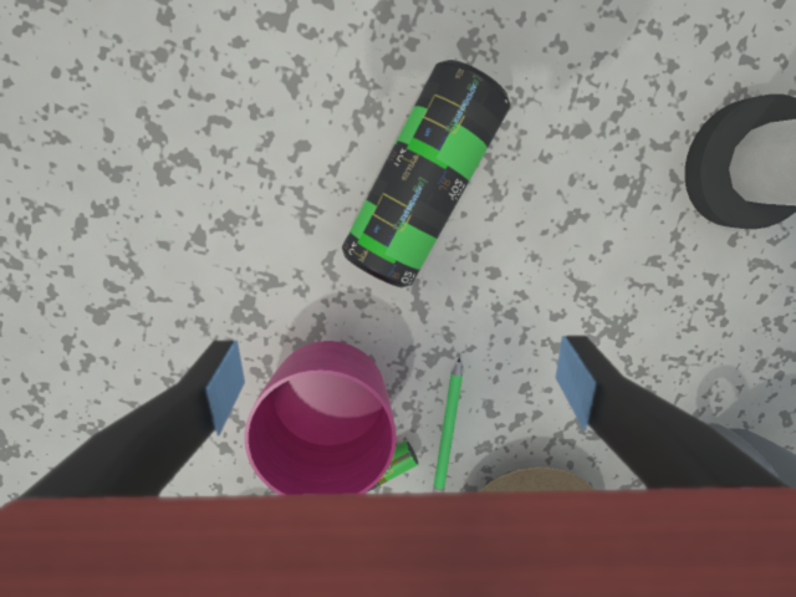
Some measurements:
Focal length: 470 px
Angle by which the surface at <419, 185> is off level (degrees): 6
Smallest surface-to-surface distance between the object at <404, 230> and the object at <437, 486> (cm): 7.6
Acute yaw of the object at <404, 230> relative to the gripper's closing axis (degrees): 61
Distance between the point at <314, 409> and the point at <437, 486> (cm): 11.8
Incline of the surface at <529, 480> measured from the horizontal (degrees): 0
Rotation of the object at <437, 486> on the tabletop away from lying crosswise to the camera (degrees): 83
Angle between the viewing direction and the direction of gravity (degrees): 14
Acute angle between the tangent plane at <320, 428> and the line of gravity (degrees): 90
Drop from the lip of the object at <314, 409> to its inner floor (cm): 6.2
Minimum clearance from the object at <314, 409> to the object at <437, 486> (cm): 4.7
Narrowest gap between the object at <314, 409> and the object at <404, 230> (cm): 5.9
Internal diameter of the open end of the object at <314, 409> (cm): 9.0
